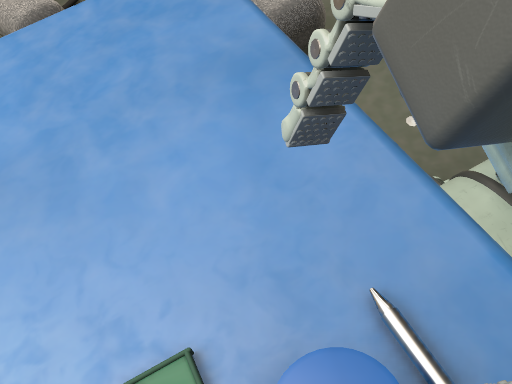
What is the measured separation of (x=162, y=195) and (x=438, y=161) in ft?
3.90

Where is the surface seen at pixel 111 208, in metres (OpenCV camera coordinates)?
(-0.137, 0.016, 0.465)

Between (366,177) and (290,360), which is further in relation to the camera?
(366,177)

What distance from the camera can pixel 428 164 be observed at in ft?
4.80

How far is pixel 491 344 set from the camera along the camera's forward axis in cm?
32.7

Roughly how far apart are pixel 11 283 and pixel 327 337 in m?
0.28

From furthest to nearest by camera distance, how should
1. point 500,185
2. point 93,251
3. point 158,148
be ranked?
point 500,185, point 158,148, point 93,251

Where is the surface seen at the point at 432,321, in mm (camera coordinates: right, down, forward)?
(124, 91, 343)

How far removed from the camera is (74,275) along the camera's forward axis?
427 millimetres

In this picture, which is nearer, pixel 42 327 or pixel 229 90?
pixel 42 327

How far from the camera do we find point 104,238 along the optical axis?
44.5 cm

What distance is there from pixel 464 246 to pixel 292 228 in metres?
0.13

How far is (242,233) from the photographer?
419 millimetres

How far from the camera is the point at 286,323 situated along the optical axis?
36.3cm

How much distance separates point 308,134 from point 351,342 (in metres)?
0.18

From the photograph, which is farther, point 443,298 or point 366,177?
point 366,177

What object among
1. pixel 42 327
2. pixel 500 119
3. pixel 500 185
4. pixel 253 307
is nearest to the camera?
pixel 500 119

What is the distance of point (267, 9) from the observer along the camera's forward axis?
5.197 feet

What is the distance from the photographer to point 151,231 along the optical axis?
439mm

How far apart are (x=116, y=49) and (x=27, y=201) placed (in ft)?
0.78

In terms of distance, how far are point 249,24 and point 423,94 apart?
54.7 centimetres

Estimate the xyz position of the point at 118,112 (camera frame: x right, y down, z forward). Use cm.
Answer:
(-15.4, -8.9, 54.8)

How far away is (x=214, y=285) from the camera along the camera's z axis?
39.4 cm
